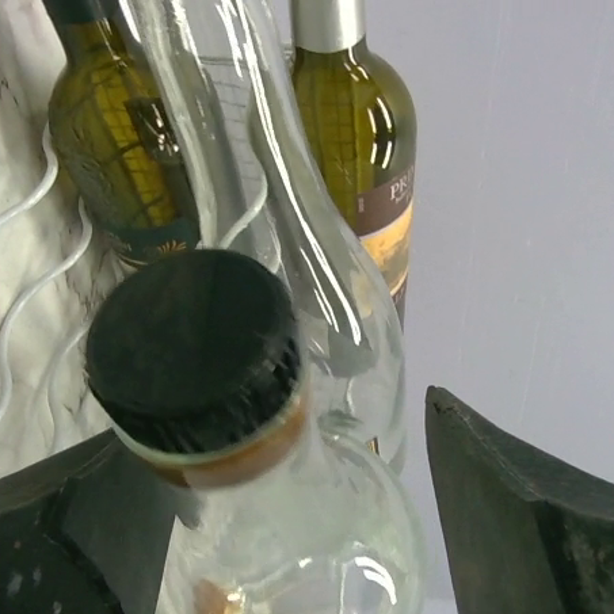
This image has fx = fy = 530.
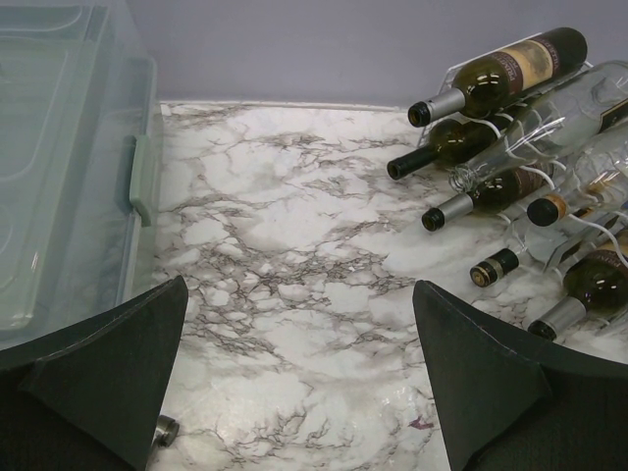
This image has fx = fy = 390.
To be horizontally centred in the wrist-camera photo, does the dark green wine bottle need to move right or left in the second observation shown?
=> left
